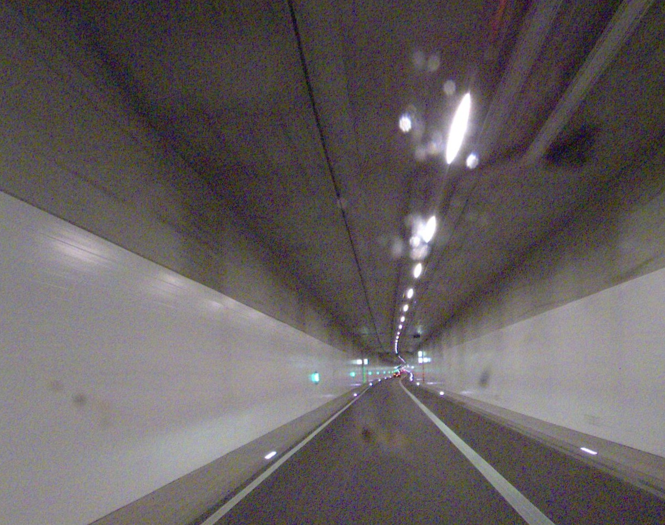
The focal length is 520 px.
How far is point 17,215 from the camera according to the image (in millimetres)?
4915

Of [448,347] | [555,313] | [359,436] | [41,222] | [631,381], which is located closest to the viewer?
[41,222]

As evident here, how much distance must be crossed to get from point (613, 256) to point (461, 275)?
387 inches

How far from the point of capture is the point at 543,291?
14.0m

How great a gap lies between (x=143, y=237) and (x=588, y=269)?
28.8ft

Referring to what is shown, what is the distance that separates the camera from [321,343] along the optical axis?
24.9 meters

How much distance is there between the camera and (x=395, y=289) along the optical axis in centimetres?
2238

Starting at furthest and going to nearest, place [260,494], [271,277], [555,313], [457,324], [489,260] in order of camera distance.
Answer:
[457,324] > [489,260] > [271,277] > [555,313] > [260,494]

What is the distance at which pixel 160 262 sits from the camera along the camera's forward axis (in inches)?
301

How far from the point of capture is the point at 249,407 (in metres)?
11.4

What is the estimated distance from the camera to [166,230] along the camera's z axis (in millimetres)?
8023

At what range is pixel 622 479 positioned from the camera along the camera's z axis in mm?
6236

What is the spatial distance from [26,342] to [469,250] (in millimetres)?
12780

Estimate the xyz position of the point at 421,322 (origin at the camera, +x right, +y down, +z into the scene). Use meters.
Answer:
(6.66, 4.32, 37.74)

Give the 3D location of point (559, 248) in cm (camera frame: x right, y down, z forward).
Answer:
(570, -37, 1283)

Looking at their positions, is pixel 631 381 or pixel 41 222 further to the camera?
pixel 631 381

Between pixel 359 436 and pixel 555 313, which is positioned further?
pixel 555 313

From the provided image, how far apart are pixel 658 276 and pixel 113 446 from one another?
8233 millimetres

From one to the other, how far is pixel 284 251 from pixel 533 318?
756 centimetres

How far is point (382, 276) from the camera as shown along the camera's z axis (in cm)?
1950

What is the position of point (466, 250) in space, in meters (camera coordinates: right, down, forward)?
(4.02, -0.33, 15.56)

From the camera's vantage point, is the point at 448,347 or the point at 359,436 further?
the point at 448,347

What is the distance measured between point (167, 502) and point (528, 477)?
15.6 feet
